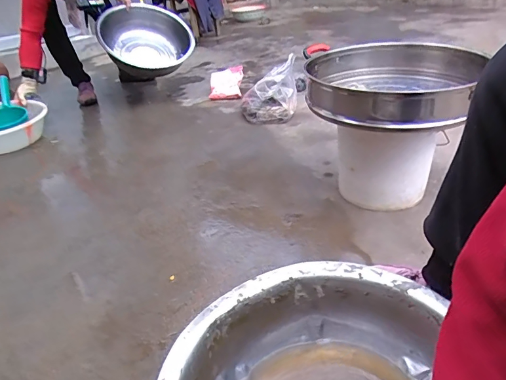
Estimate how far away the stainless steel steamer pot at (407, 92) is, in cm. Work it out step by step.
Endpoints: (303, 65), (485, 65)
Physical span ~ 43.0 cm
Span in the image = 485 - 303 = 182 px
Focal length ~ 380 px
Distance = focal length * physical span / span in the image = 380 * 43.0 / 182 = 89.8 cm
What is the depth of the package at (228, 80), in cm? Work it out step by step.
Endpoints: (210, 80), (242, 80)
Physical span ~ 15.7 cm
Span in the image = 242 - 210 = 32 px
Distance = focal length * physical span / span in the image = 380 * 15.7 / 32 = 186.4 cm
